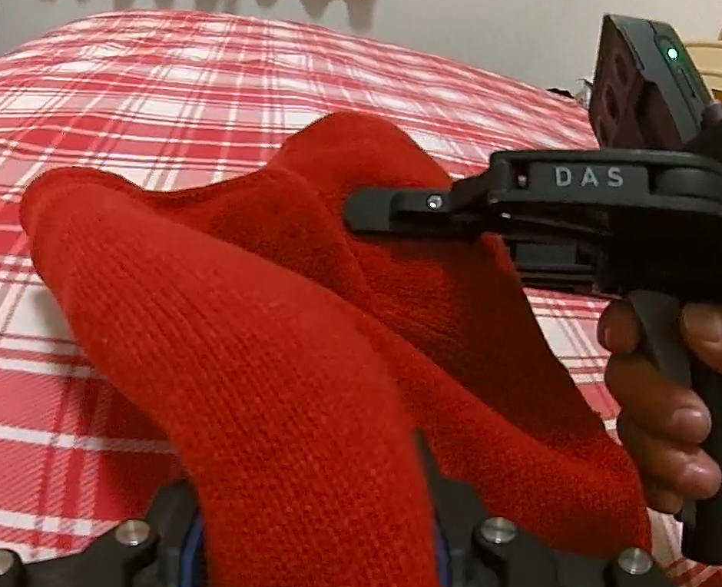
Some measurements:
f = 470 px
How much larger is the depth of point (129,0) than that of point (671,130)?
152.7 cm.
Is it the case that point (713,286) is closer to the camera than point (534,43)?
Yes.
Okay, point (257,482) versus point (687,495): which one's closer to the camera?
Point (257,482).
How far is point (71,8) from where the picture was taken?
157.5 cm.
